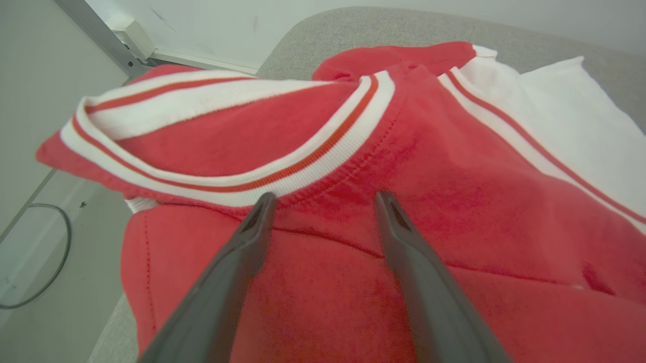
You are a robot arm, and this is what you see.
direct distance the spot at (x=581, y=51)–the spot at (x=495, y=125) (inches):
5
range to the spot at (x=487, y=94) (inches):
6
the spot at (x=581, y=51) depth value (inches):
7
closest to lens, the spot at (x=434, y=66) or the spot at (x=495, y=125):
spot at (x=495, y=125)
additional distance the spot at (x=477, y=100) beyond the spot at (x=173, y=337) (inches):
4
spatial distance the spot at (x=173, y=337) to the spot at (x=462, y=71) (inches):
8
